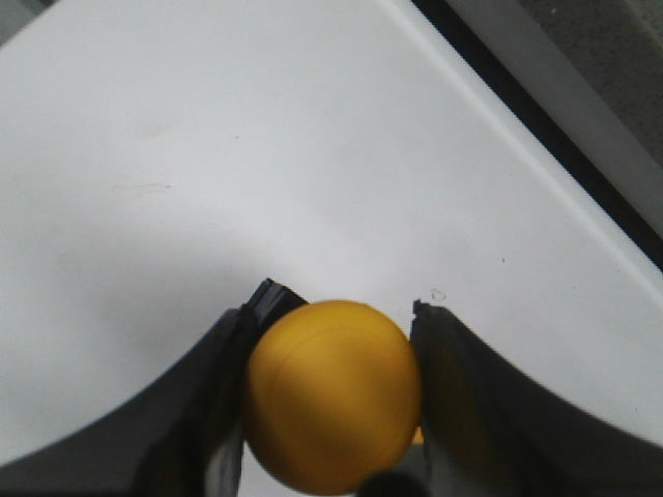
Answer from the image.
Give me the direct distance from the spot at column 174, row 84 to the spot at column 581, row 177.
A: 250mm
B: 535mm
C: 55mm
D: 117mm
A: 250mm

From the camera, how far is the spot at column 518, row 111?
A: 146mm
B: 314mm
B: 314mm

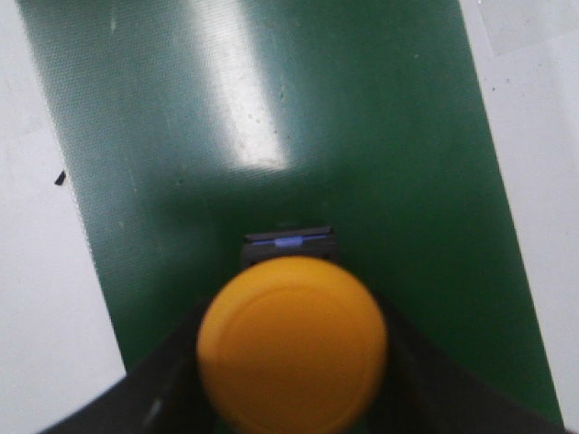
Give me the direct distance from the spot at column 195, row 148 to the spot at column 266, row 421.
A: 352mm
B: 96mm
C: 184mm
B: 96mm

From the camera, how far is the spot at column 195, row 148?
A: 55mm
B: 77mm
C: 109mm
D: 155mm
D: 155mm

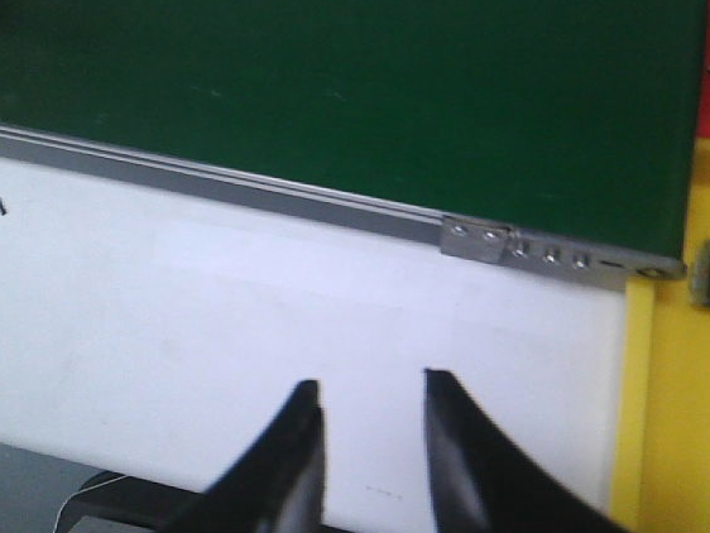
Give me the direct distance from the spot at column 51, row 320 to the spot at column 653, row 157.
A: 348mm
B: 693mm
A: 348mm

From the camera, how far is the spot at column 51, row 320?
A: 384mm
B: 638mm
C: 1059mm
A: 384mm

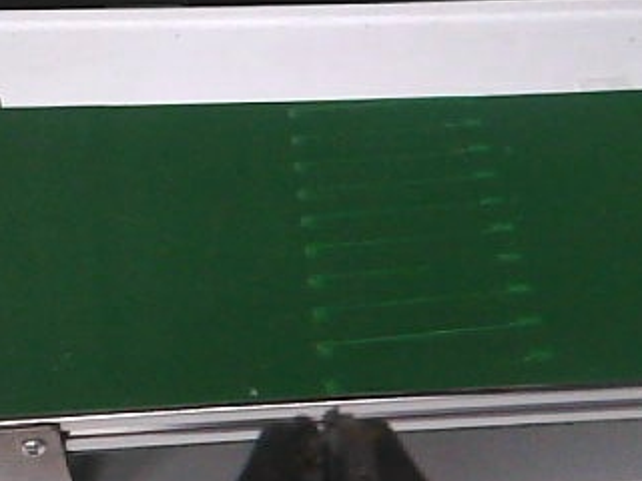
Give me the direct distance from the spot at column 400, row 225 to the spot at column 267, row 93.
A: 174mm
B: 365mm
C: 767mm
A: 174mm

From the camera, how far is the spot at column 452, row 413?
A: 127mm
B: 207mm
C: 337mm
C: 337mm

